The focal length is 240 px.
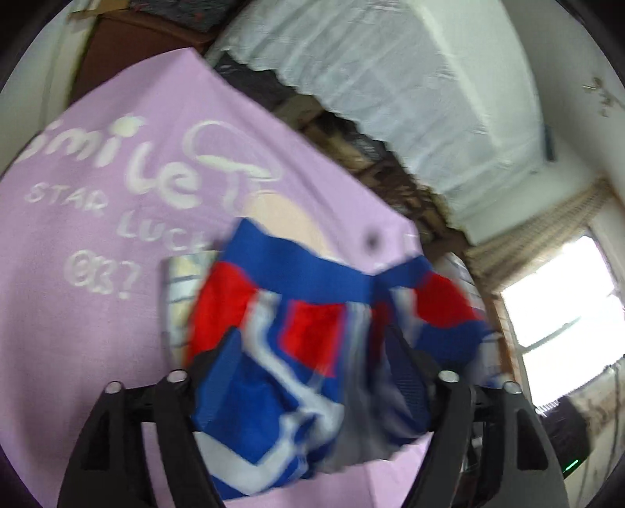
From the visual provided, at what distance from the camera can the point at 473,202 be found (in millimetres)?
1379

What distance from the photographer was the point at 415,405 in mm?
73

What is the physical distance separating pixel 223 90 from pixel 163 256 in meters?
0.341

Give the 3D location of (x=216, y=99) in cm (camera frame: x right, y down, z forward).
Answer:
(-16.0, -27.5, 29.8)

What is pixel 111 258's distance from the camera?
127 millimetres

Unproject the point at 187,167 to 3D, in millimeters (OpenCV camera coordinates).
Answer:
(-137, -107, 217)

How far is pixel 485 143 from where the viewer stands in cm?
102.4

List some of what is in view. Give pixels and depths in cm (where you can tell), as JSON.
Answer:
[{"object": "blurred garment", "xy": [296, 335]}, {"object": "folded cloth", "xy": [183, 296], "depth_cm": 15.6}]

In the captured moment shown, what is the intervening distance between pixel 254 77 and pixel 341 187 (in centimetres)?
79.0

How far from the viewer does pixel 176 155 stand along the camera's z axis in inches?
8.28

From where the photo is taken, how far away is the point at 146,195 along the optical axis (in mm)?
167

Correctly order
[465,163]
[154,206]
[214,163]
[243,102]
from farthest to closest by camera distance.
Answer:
1. [465,163]
2. [243,102]
3. [214,163]
4. [154,206]

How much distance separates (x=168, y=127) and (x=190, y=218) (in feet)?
0.434

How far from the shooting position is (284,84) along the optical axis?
84.0cm

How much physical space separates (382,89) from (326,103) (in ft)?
0.859

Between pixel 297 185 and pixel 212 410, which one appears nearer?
pixel 212 410

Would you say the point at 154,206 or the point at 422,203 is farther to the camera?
the point at 422,203

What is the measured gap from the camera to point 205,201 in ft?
0.723
